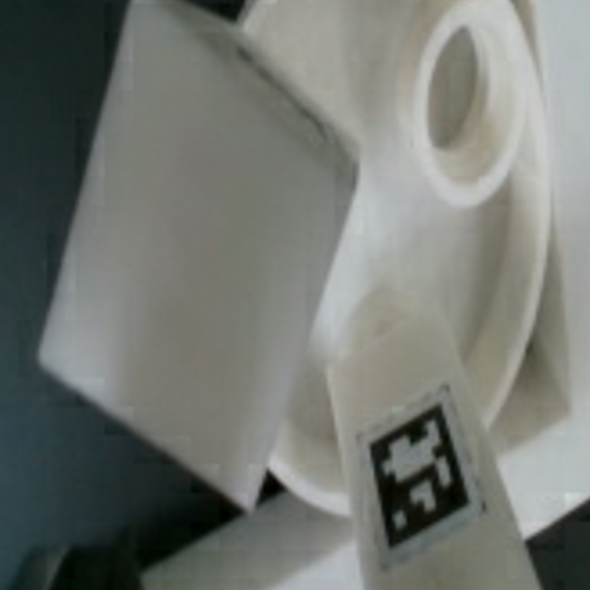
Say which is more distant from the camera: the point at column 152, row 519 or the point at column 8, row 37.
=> The point at column 152, row 519 is deeper.
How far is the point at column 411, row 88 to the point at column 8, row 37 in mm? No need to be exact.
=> Close to 116 millimetres.
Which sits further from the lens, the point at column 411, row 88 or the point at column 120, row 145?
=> The point at column 411, row 88 is farther.
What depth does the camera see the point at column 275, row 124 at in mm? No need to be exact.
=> That's 84 millimetres.
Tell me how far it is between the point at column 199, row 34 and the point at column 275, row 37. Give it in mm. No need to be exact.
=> Close to 83 millimetres.
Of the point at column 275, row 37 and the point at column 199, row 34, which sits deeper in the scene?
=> The more distant is the point at column 275, row 37.
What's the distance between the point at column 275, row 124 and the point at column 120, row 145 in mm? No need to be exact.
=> Roughly 22 millimetres in a straight line.
